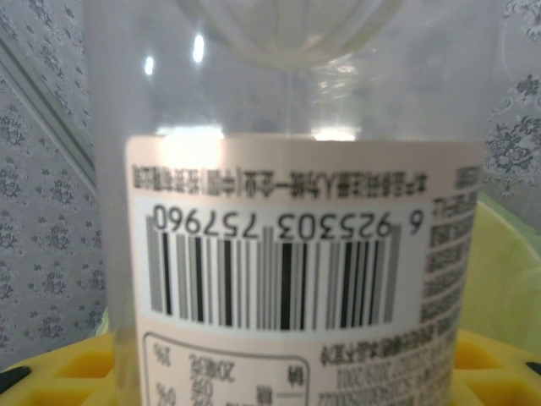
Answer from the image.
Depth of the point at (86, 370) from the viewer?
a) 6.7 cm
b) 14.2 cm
a
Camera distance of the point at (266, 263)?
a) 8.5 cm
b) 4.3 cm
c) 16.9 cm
b
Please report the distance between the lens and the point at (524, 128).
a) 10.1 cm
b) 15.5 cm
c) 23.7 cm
c
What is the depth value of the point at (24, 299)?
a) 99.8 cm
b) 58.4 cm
b
